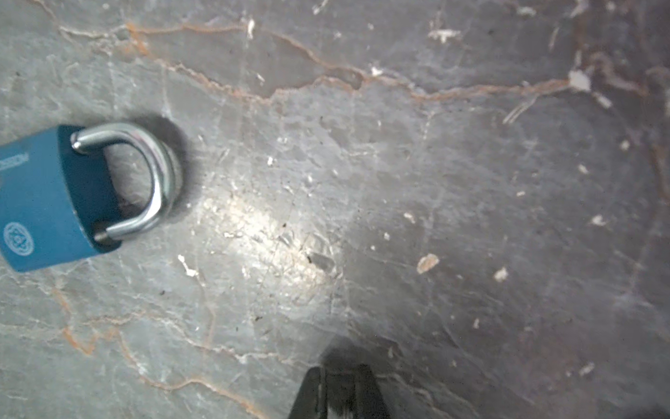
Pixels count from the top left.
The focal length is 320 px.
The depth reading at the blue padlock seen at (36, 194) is 9.5 centimetres.
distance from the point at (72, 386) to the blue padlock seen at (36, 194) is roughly 7.5 centimetres
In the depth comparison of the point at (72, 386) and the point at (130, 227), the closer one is the point at (130, 227).
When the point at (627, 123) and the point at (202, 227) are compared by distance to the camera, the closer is the point at (627, 123).
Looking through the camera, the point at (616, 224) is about 7.7 centimetres away.
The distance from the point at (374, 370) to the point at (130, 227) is 8.3 centimetres.
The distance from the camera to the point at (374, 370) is 9.7 centimetres.
